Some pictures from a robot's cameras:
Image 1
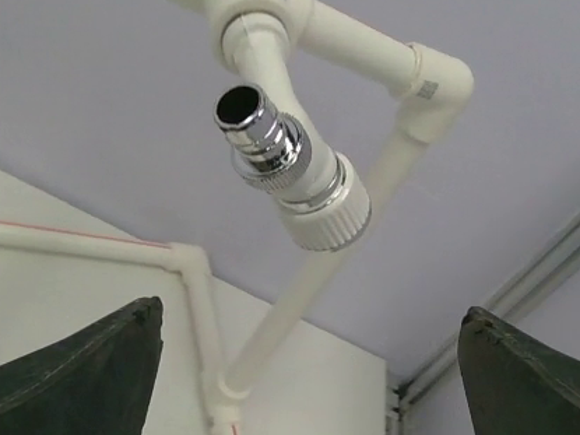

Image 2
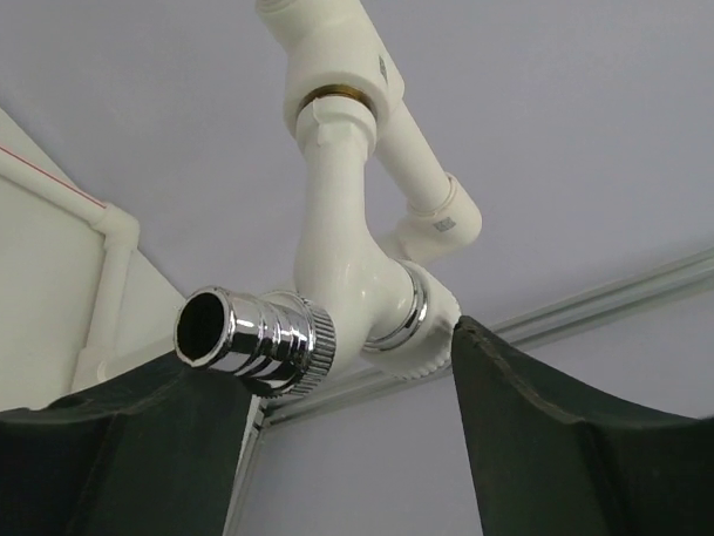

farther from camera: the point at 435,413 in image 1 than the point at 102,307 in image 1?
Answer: Yes.
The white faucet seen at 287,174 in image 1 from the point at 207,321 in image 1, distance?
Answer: 45.5 centimeters.
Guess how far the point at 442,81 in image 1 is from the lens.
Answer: 31.3 centimeters.
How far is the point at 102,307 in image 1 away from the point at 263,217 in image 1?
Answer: 19.8 centimeters.
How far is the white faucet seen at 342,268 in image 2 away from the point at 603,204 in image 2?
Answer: 44.9 centimeters.
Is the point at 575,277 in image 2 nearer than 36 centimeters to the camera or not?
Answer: No.
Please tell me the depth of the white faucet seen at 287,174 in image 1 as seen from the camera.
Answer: 17.0 centimeters.
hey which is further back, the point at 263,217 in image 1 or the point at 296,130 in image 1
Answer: The point at 263,217 in image 1.
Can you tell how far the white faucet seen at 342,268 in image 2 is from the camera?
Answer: 12.1 centimeters.
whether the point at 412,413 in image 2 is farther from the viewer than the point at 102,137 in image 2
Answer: Yes.
